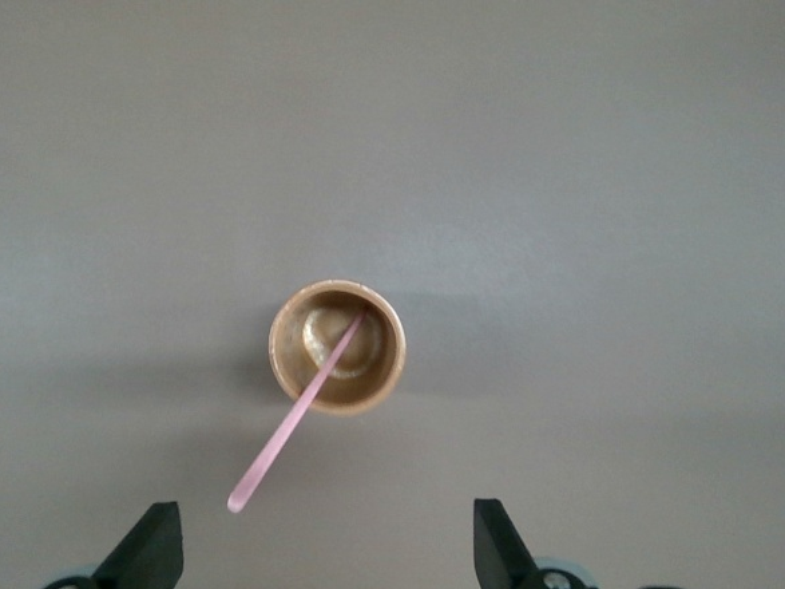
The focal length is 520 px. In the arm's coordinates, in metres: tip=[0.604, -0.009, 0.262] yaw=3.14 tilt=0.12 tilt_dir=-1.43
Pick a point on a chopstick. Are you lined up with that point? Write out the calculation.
Chopstick: at (292, 422)
Going straight down, the gripper lands at: (351, 397)
Error right in the image ≈ -0.026 m
Error up in the image ≈ 0.010 m (as if seen from straight overhead; perspective puts the point's pixel below the landing spot)
Image right, in the arm's axes = (cos(yaw), sin(yaw)) = (cos(3.14), sin(3.14)) = (-1.000, 0.002)
Image up, in the arm's axes = (-sin(yaw), cos(yaw)) = (-0.002, -1.000)
Move = error right × image right + error up × image up = -0.026 × (-1.000, 0.002) + 0.010 × (-0.002, -1.000) = (0.026, -0.010) m
New position = tip + move = (0.604, -0.009) + (0.026, -0.010) = (0.630, -0.019) m
Length of the move = √(0.026² + (-0.010)²) = 0.028 m
Lined up (within 0.02 m)? 0.028 ≥ 0.02, so no
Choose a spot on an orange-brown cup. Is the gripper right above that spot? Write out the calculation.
Orange-brown cup: at (356, 367)
Going straight down, the gripper lands at: (351, 397)
Error right in the image ≈ 0.004 m
Error up in the image ≈ 0.026 m
Image right, in the arm's axes = (cos(yaw), sin(yaw)) = (cos(3.14), sin(3.14)) = (-1.000, 0.002)
Image up, in the arm's axes = (-sin(yaw), cos(yaw)) = (-0.002, -1.000)
Move = error right × image right + error up × image up = 0.004 × (-1.000, 0.002) + 0.026 × (-0.002, -1.000) = (-0.004, -0.026) m
New position = tip + move = (0.604, -0.009) + (-0.004, -0.026) = (0.600, -0.035) m
Length of the move = √((-0.004)² + (-0.026)²) = 0.026 m
Lined up (within 0.02 m)? 0.026 ≥ 0.02, so no
